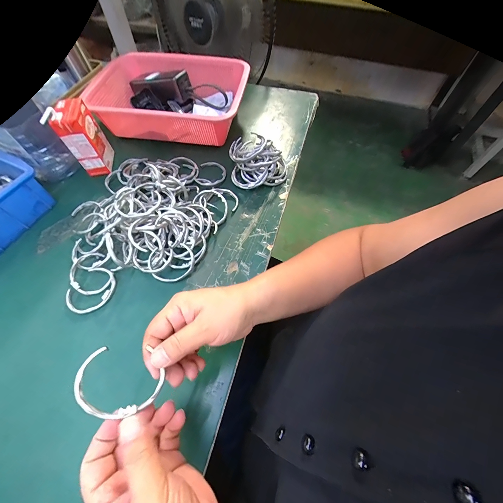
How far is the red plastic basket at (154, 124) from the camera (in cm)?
50.6
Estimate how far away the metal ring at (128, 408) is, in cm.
20.3
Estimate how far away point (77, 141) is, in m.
0.407
